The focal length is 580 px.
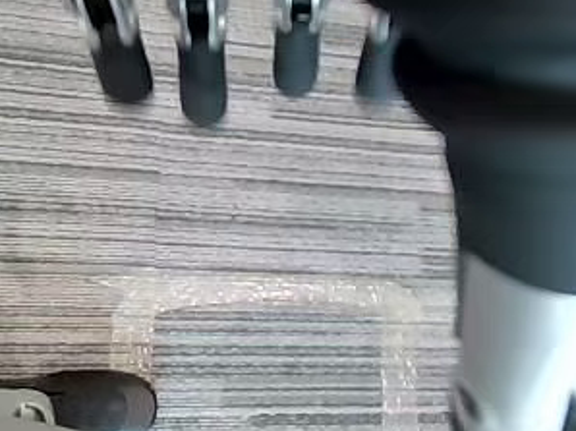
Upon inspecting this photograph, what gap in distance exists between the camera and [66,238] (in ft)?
1.842

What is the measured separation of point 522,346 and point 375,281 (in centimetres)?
58.6

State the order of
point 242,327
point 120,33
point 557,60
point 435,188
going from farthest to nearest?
point 435,188, point 242,327, point 120,33, point 557,60

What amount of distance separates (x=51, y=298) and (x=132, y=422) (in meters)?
0.138

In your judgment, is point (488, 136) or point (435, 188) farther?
point (435, 188)

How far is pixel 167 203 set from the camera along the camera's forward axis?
23.37 inches

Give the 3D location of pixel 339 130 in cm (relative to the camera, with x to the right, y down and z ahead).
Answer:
(5.9, -9.6, 66.2)

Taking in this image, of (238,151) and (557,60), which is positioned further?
(238,151)

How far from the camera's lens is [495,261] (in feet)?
0.203

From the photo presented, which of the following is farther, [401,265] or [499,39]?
[401,265]

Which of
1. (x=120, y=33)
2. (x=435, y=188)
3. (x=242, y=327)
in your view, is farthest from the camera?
(x=435, y=188)

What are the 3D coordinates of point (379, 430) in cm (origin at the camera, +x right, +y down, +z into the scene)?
(9.7, 22.3, 61.9)

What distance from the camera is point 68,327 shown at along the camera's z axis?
54.9cm

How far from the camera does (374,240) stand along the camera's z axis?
25.65 inches

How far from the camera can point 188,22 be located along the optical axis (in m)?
0.168

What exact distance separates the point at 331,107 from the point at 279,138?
74mm

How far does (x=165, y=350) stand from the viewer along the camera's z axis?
0.571 metres

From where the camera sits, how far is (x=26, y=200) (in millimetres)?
557

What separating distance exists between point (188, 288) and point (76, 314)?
109 millimetres

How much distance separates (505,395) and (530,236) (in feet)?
0.083

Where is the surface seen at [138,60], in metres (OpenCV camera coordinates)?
(-0.041, -0.043, 0.162)

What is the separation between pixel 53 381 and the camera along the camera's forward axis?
524mm

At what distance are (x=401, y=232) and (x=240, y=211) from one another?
184mm
